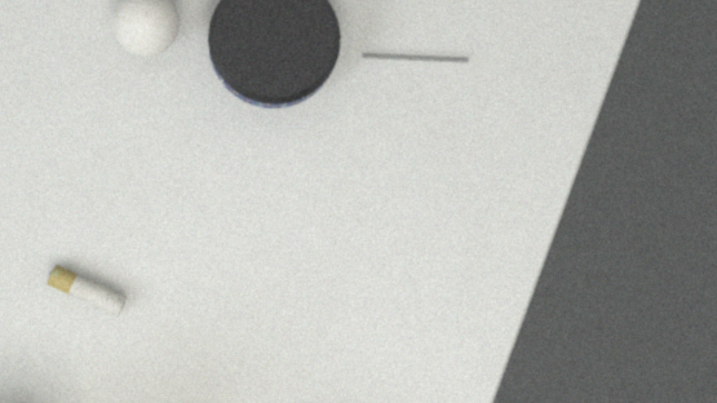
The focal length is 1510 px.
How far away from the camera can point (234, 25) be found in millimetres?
962

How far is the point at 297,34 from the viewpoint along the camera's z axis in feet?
3.166

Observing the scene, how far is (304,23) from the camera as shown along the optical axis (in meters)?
0.966

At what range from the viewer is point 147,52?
3.160ft

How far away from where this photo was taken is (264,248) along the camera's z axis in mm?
991

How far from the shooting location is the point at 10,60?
0.983 meters

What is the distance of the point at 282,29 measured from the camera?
0.964 m
